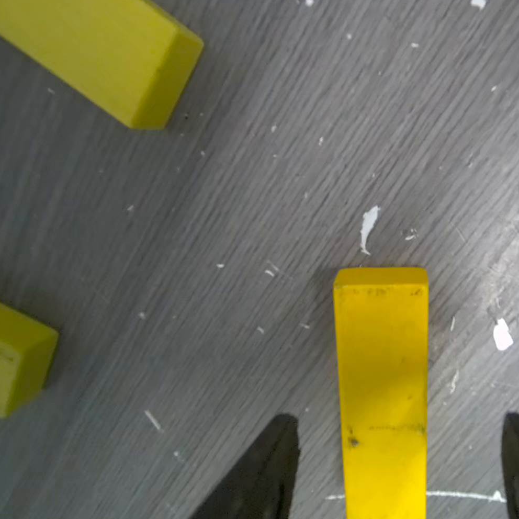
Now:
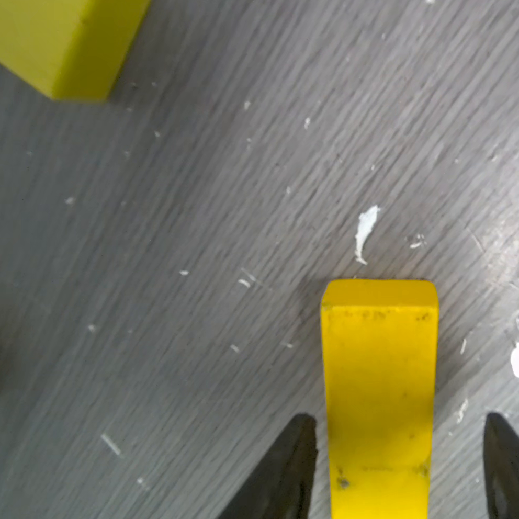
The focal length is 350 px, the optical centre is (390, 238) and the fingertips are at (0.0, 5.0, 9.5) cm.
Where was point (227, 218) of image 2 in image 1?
[256, 220]
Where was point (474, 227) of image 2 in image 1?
[457, 221]
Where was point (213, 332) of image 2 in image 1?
[243, 316]
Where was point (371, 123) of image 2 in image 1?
[371, 140]
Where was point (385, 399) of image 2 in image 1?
[387, 365]
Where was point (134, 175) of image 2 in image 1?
[182, 186]
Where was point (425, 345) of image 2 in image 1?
[419, 317]
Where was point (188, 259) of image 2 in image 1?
[224, 254]
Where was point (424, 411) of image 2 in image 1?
[419, 376]
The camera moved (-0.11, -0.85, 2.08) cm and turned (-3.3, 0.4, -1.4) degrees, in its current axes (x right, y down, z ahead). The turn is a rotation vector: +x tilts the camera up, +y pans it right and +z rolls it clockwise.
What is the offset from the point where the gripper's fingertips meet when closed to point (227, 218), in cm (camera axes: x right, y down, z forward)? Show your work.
Match in image 1: (256, 220)
Lens distortion: small
Corrected for the turn = (256, 220) rotated by (3.3, -0.4, 1.4) degrees = (253, 196)
Parallax in x = 253 - 227 = 26 px
Pixels from centre = 253 - 390 = -137 px
Depth = (focal length × move right - pixels from centre × move ahead) / parallax = (350 × (-0.11) - (-137) × 2.08) / 26 = (-38.5 - (-284.96)) / 26 = 246.46 / 26 = 9.5 cm
Right of the camera = (x - centre x) × depth / focal length = (227 - 390) × 9.5 / 350 = -4.4 cm
Down from the camera = (y - centre y) × depth / focal length = (218 - 238) × 9.5 / 350 = -0.5 cm
From the fingertips = (right, down, depth) - fingertips = (-4.4, -0.5, 9.5) - (0.0, 5.0, 9.5) = (-4.4, -5.5, 0.0) cm
Between the fingers? no
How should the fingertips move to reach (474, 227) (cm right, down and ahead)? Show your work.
Match in image 1: (457, 221)
Lens distortion: small
Corrected for the turn = (457, 221) rotated by (3.3, -0.4, 1.4) degrees = (455, 202)
Parallax in y = 202 - 227 = -25 px
Pixels from centre = 202 - 238 = -36 px
Depth = (focal length × move down - pixels from centre × move ahead) / parallax = (350 × (-0.85) - (-36) × 2.08) / (-25) = (-297.5 - (-74.88)) / (-25) = -222.62 / (-25) = 8.9 cm
Right of the camera = (x - centre x) × depth / focal length = (474 - 390) × 8.9 / 350 = 2.1 cm
Down from the camera = (y - centre y) × depth / focal length = (227 - 238) × 8.9 / 350 = -0.3 cm
From the fingertips = (right, down, depth) - fingertips = (2.1, -0.3, 8.9) - (0.0, 5.0, 9.5) = (2.1, -5.3, -0.6) cm
Between the fingers? no
